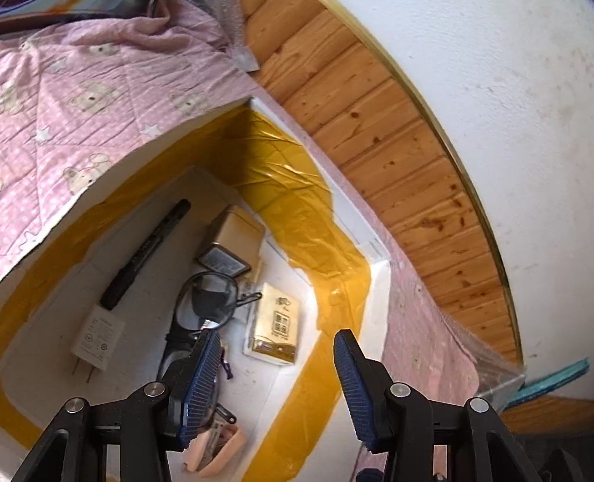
- distance camera to the surface at 337,443: 0.164 meters
- depth to the surface at 125,242: 0.213 meters
- depth of the surface at 120,79: 0.262 meters
- the surface at 359,135 z-depth: 0.527 meters
- the surface at 490,299 camera depth: 0.654 meters
- camera depth of the surface at 213,98: 0.374 meters
- the surface at 421,416 depth value: 0.061 meters
